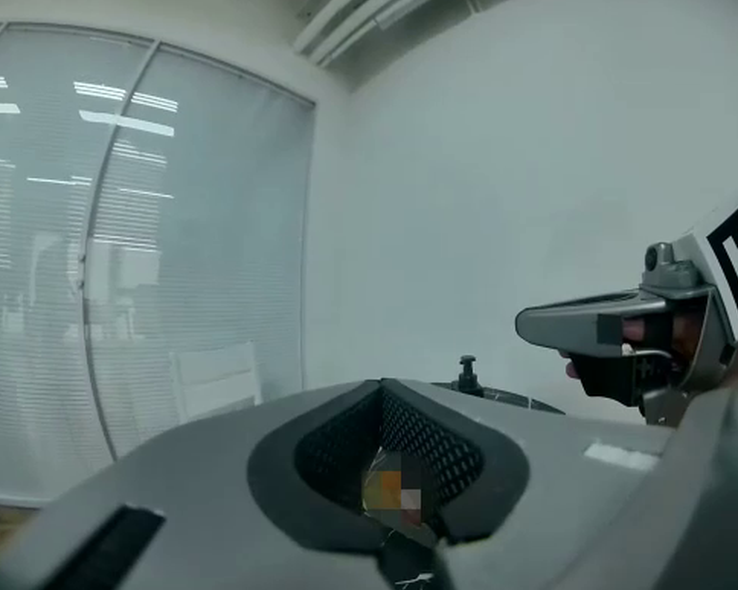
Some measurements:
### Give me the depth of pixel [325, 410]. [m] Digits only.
0.079

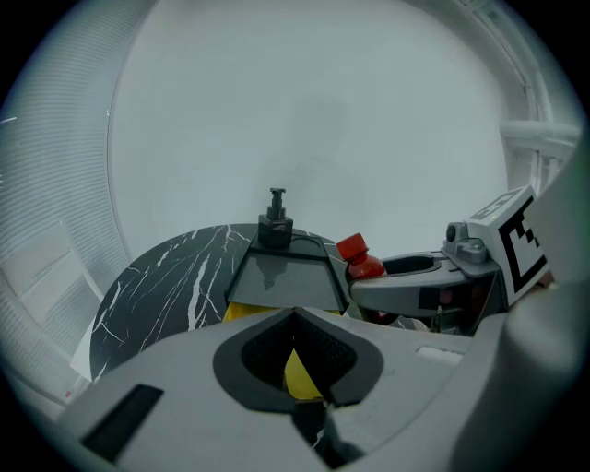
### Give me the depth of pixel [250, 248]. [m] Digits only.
0.331

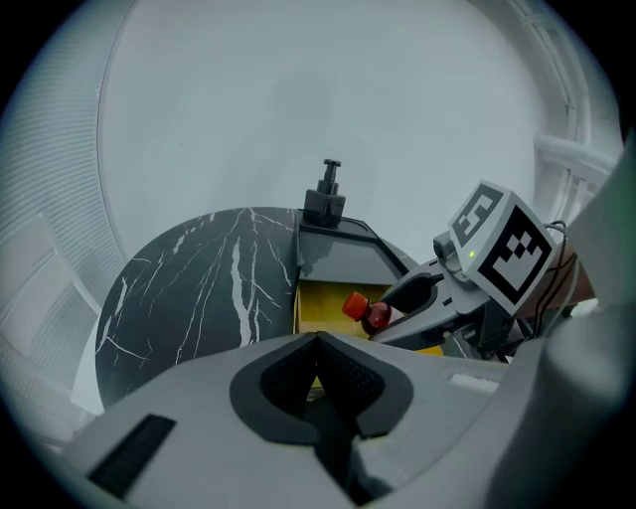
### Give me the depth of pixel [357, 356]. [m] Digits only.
0.067

